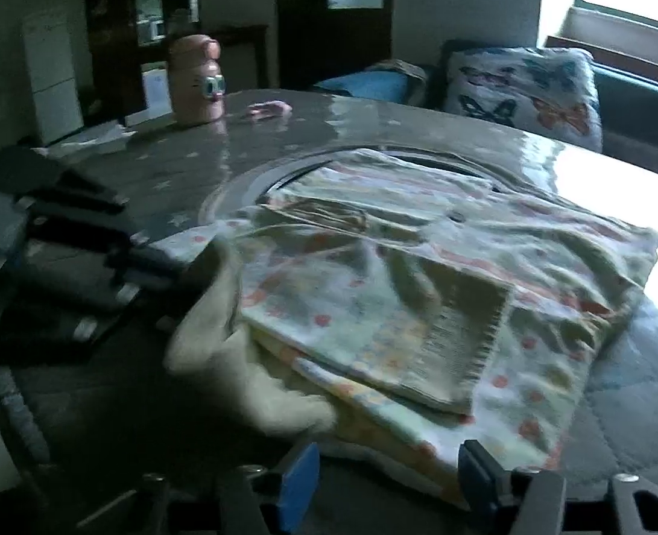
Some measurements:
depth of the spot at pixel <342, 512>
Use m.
0.165 meters.
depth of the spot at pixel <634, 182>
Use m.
0.474 meters.
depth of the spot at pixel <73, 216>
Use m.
0.197 meters.
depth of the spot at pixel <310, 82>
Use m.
2.940 meters.
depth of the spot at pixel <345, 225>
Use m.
0.367 meters.
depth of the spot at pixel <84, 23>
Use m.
3.865 meters.
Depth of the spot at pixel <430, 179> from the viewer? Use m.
0.456 meters.
